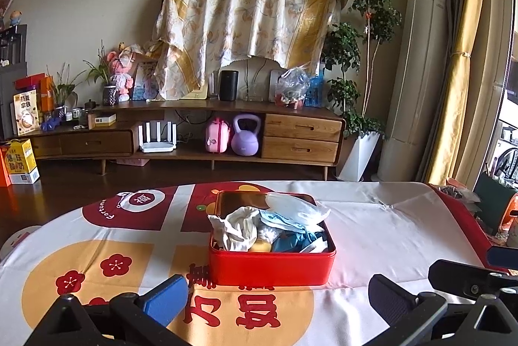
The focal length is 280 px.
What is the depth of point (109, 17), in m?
1.357
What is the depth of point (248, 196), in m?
0.527
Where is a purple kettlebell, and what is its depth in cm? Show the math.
Location: (244, 142)
Opposite edges: (243, 155), (247, 114)
Apparent size = sqrt((247 - 243)**2 + (155 - 114)**2) = 41 px
Real size ~ 26.1 cm
Depth = focal length * real size / apparent size = 280 * 26.1 / 41 = 178.2 cm
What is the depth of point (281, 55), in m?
1.626
